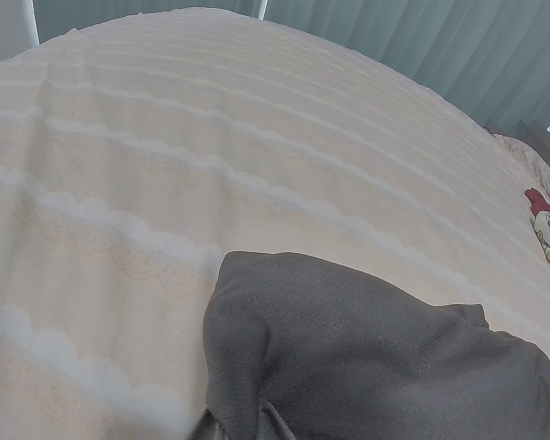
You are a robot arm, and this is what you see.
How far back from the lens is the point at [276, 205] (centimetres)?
17.3cm
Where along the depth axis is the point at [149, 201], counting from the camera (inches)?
5.6in
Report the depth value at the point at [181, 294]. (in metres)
0.111m
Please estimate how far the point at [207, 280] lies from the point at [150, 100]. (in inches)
8.2in
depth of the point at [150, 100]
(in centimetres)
22.8cm
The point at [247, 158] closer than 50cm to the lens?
Yes
